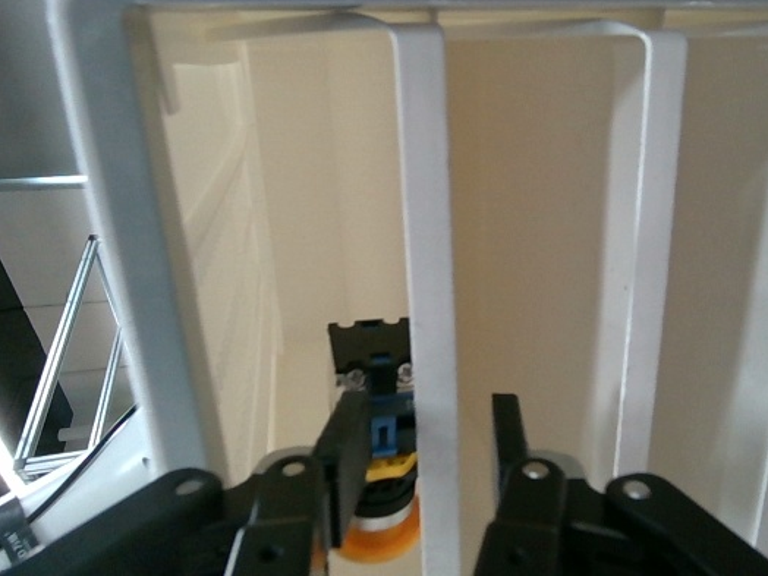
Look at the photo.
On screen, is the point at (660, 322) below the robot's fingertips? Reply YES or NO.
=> NO
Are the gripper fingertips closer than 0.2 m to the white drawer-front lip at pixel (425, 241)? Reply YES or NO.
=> YES
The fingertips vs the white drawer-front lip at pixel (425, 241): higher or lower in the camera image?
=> lower
